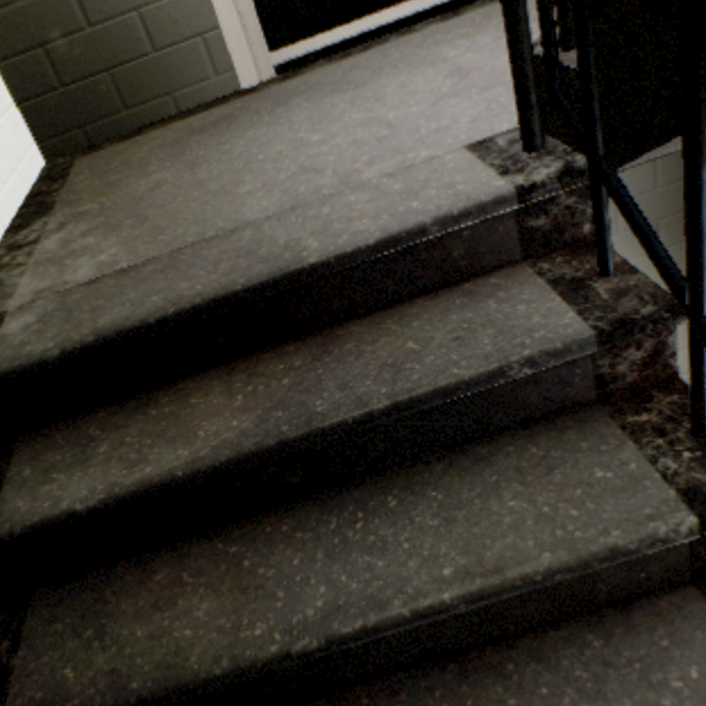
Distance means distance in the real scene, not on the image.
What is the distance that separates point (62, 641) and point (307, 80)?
2200 mm

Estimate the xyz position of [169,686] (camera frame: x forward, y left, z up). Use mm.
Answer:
(1149, 303, -543)

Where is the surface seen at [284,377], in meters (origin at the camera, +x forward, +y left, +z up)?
(1.47, 0.14, -0.05)

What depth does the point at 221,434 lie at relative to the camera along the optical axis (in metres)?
1.37

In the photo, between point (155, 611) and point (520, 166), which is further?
point (520, 166)

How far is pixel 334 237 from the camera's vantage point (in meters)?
1.54

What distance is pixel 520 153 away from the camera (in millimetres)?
1624

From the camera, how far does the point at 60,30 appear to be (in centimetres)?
276

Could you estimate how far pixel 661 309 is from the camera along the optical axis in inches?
52.5

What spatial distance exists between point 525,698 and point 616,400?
57cm

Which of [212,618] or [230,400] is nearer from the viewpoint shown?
[212,618]

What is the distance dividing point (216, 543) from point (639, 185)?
2981 millimetres

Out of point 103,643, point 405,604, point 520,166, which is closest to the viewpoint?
point 405,604

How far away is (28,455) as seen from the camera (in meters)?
1.49

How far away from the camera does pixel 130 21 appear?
9.17 ft

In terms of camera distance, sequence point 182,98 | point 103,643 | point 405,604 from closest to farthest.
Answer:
point 405,604 < point 103,643 < point 182,98

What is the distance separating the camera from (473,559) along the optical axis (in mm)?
1209

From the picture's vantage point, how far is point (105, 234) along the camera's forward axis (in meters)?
1.98

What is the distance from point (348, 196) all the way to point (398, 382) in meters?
0.55

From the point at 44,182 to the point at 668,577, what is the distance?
2460mm

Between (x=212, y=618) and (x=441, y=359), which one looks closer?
(x=212, y=618)

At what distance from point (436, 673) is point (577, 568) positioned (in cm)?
31

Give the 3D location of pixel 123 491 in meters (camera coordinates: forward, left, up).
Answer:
(1.31, 0.43, -0.26)
